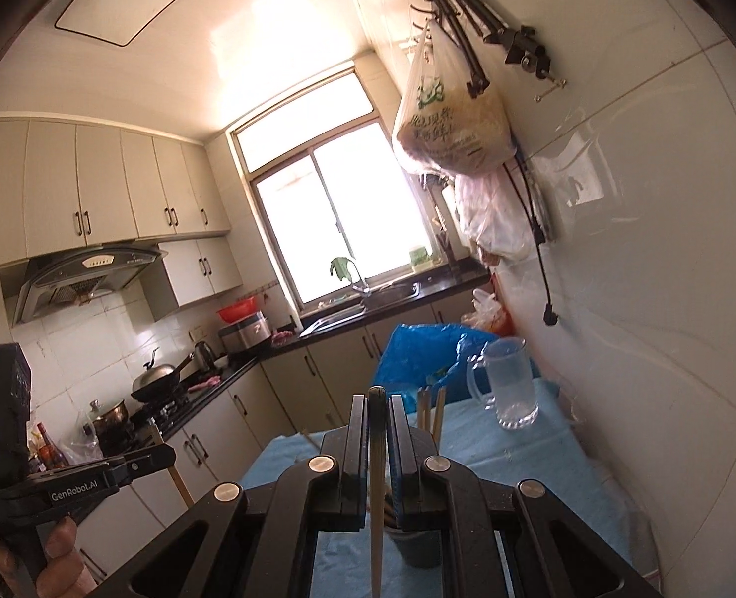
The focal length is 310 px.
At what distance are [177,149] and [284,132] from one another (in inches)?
33.75

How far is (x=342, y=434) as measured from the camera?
0.094 m

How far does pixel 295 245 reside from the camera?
2.308m

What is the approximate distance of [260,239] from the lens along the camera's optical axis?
7.283 feet

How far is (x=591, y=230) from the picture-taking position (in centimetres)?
36.4

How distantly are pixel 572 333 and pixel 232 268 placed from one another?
2288 mm

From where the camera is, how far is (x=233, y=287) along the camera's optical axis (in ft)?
7.178

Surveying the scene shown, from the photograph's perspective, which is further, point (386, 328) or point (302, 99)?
point (302, 99)

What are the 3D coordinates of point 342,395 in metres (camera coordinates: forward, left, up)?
(1.736, 0.154, -0.571)

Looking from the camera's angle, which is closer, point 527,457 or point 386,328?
point 527,457

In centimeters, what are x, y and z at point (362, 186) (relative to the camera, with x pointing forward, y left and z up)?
(210.7, 4.4, 81.5)

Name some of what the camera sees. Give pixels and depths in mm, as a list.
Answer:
- hanging bag [450,135]: 498 mm

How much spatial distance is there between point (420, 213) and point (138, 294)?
1988 mm

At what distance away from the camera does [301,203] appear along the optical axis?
222.3 centimetres

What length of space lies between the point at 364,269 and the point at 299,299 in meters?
0.578

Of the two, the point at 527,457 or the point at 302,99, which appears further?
the point at 302,99

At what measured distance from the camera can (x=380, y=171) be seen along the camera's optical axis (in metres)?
2.055

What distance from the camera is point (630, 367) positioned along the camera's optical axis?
32.7 cm
